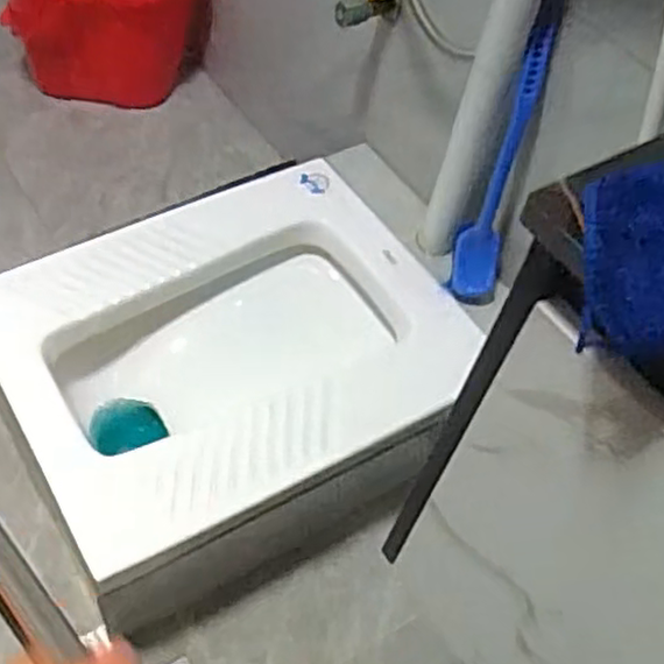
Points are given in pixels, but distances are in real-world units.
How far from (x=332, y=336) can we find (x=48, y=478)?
0.452 m

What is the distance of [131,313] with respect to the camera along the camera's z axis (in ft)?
3.623

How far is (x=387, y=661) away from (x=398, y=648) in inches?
0.91

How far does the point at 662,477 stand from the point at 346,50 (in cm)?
108.9

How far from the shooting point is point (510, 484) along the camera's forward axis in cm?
52.0

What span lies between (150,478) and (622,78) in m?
0.681

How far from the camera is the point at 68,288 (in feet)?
3.547

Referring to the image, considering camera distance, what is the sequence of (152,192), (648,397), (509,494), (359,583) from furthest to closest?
(152,192)
(359,583)
(509,494)
(648,397)

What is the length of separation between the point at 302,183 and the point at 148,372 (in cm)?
37.7

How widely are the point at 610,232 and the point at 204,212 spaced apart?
863 millimetres

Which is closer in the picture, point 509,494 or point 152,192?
point 509,494

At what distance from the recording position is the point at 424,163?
1391mm

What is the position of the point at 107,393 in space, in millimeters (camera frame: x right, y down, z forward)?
(-330, 90, 1147)

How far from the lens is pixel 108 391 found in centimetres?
114.6

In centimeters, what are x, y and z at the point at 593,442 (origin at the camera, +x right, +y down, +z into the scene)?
(13.1, 5.8, 43.5)

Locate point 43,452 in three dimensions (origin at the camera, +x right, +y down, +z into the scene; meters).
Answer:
(-0.341, 0.142, 0.910)

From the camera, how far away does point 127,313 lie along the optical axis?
1.102 metres

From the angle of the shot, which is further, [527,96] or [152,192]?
[152,192]

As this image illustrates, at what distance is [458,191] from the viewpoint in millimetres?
1122

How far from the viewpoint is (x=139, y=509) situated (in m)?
0.889

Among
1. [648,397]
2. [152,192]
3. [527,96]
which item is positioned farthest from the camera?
[152,192]

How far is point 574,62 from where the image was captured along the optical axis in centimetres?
94.7

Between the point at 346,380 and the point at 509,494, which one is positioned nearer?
the point at 509,494
